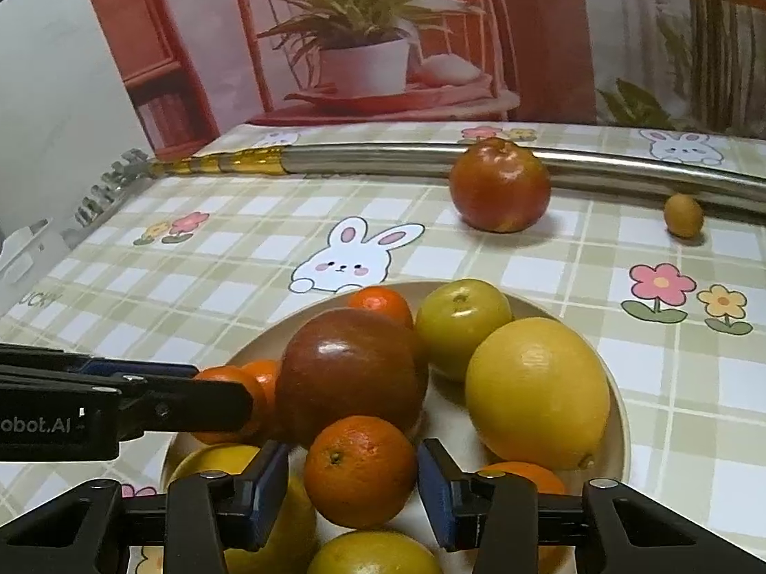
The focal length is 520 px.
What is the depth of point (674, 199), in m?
0.27
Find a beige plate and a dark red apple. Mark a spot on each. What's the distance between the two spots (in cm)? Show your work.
Beige plate: at (444, 416), depth ≈ 22.7 cm
Dark red apple: at (349, 360), depth ≈ 18.9 cm
Offset in the image plane ≈ 5.1 cm
Depth offset = 22.7 - 18.9 = 3.8 cm
Straight-line distance = sqrt(offset in the image plane^2 + depth offset^2) = sqrt(5.1^2 + 3.8^2) = 6.4 cm
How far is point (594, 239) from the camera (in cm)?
30.1
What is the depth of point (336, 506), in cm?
13.9
